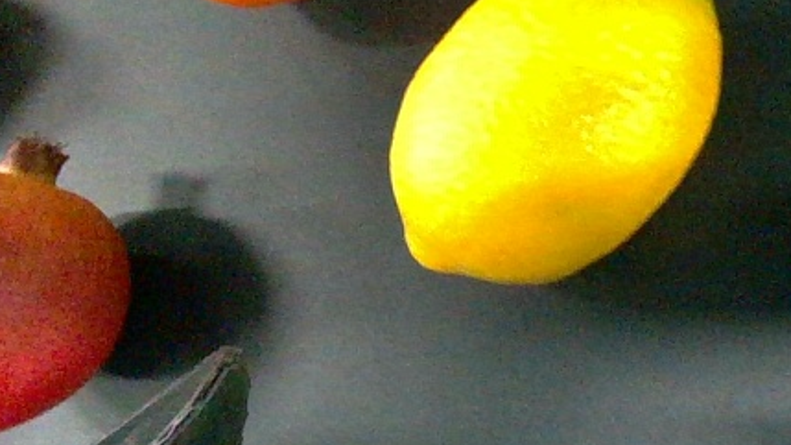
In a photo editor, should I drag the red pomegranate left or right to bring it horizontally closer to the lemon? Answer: Right
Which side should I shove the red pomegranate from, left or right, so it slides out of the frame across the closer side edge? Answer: Right
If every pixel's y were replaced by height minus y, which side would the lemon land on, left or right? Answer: Right
